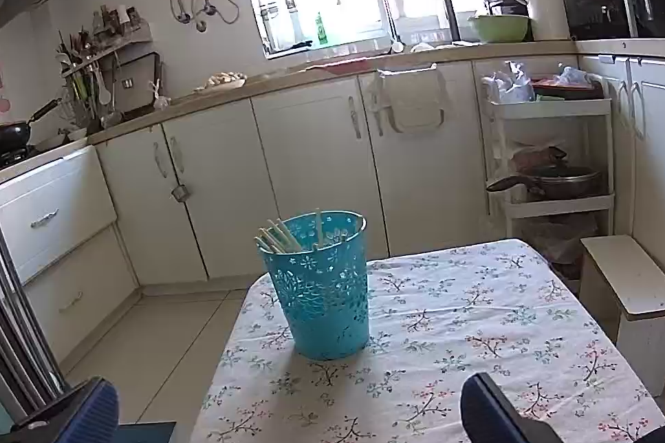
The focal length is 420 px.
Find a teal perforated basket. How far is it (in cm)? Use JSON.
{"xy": [318, 285], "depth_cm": 47.1}
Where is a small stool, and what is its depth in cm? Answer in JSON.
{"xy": [647, 303], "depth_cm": 63.9}
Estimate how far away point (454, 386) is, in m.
0.422
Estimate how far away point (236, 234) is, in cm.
160.3
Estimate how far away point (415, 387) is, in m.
0.439
